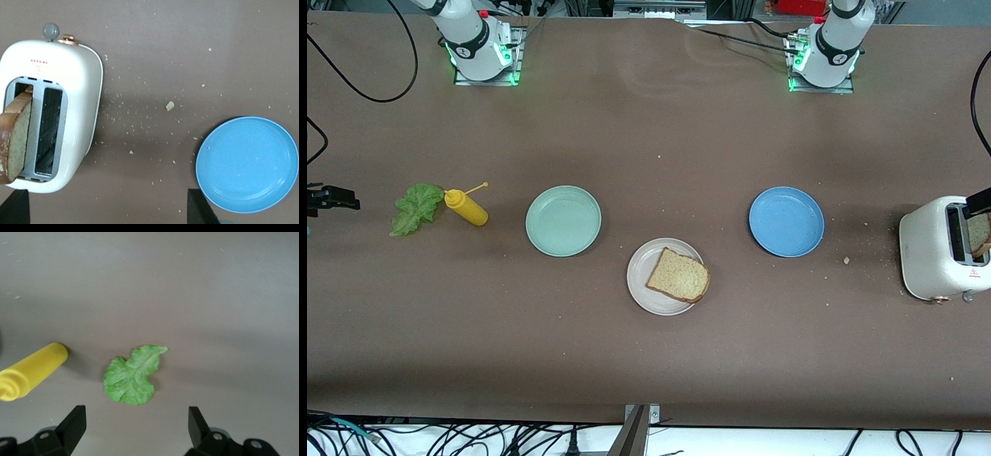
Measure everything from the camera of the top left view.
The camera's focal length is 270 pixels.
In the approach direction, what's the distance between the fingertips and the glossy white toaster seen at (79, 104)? 21 cm
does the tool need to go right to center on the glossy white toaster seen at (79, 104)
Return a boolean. false
